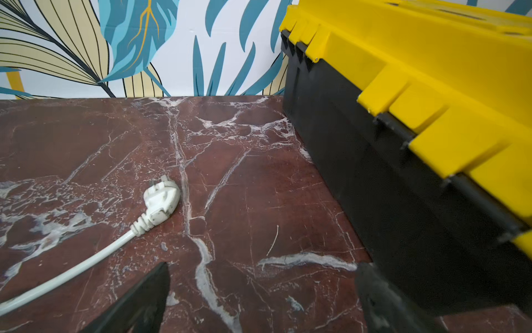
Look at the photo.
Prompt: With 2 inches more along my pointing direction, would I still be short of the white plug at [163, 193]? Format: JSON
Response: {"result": true}

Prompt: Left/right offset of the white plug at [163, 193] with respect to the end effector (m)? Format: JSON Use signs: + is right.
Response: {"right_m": -0.10}

